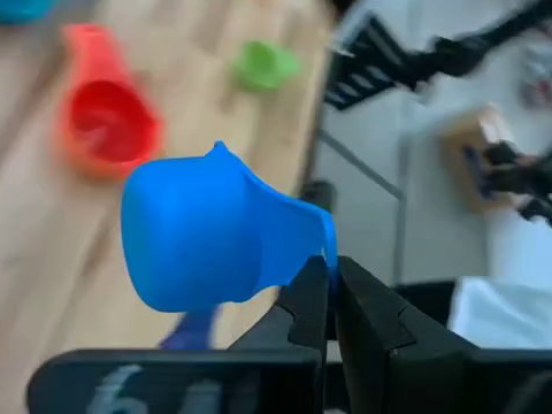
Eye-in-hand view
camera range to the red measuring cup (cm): 35.2
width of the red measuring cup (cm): 6.8
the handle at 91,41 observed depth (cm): 33.6
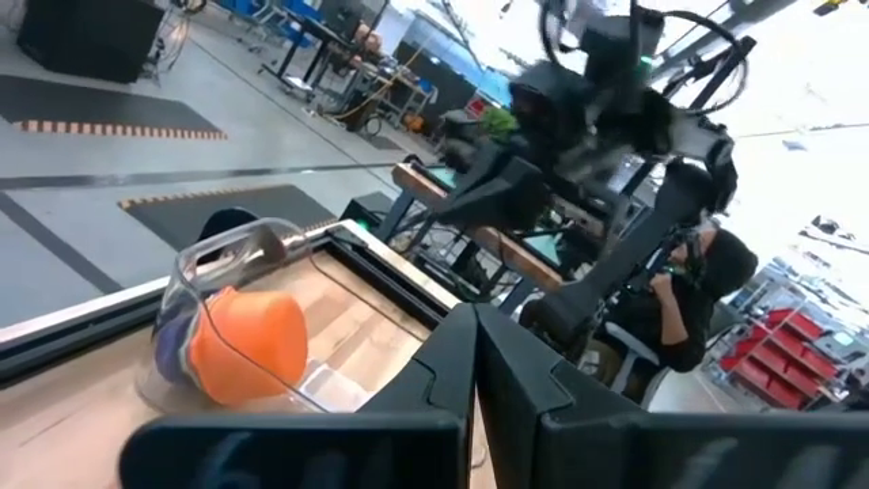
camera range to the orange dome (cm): 31.1
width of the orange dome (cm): 8.7
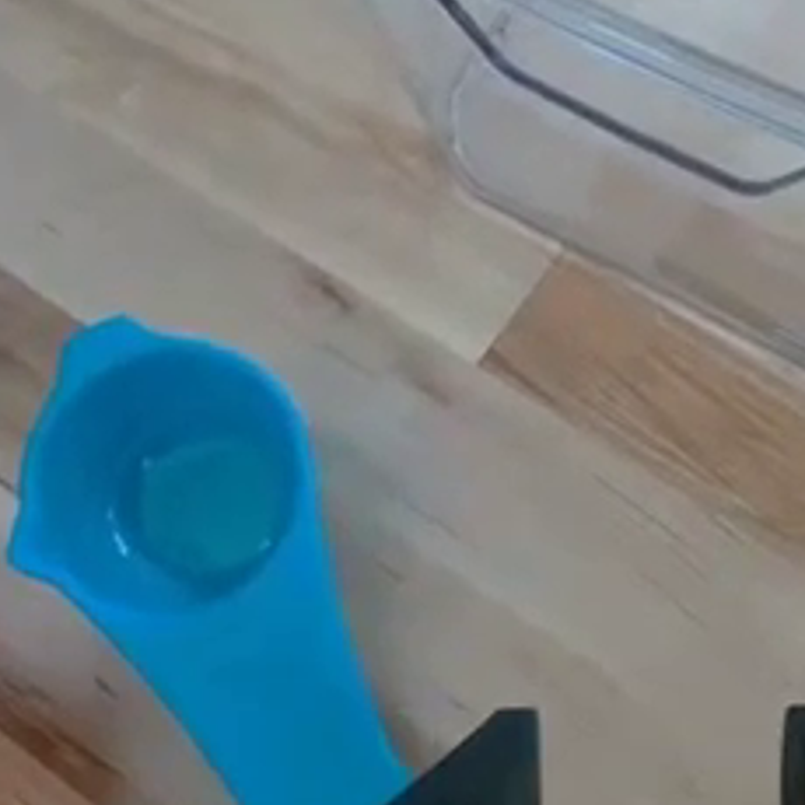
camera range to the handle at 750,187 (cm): 19.3
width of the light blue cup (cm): 5.1
